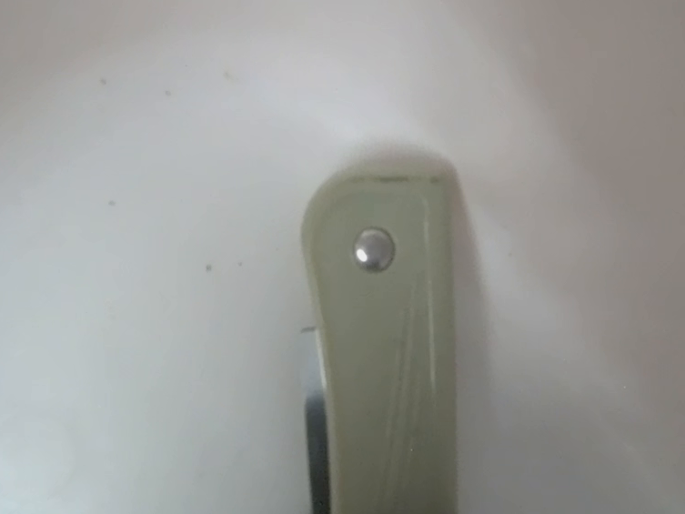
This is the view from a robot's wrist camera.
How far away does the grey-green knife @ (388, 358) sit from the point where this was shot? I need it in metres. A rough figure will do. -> 0.09 m.
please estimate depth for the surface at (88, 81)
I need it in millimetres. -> 86 mm.
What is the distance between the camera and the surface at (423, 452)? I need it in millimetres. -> 91 mm.
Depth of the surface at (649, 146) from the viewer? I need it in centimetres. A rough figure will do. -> 11 cm.
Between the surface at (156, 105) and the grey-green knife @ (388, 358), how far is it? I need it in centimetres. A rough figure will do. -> 5 cm.
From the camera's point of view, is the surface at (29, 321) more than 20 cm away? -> No.
